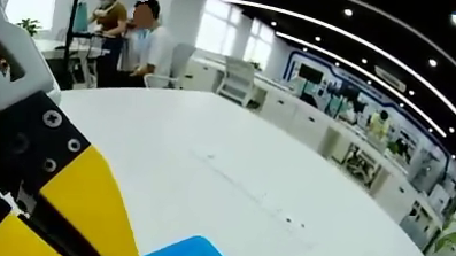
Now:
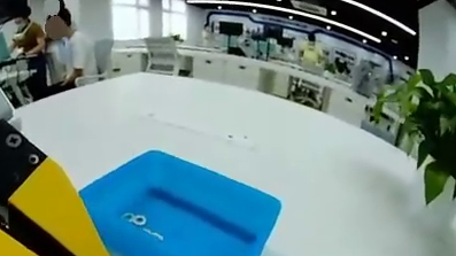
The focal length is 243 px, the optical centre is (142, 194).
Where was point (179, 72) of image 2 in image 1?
[249, 103]
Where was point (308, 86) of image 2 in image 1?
[365, 158]
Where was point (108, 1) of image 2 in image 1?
[201, 7]
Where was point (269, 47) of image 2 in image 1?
[341, 105]
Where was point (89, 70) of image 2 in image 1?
[161, 70]
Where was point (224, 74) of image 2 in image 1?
[291, 120]
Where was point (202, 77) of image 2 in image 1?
[269, 118]
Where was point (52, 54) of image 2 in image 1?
[130, 41]
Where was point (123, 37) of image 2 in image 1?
[205, 47]
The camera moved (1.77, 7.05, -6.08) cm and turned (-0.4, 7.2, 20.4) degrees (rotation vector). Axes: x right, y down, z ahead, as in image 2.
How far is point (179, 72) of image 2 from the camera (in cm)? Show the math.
Match in image 1: (249, 103)
Lens distortion: too large to triangulate
Depth ≈ 257.0 cm
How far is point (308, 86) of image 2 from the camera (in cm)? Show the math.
Match in image 1: (365, 158)
Lens distortion: too large to triangulate
Depth ≈ 326.6 cm
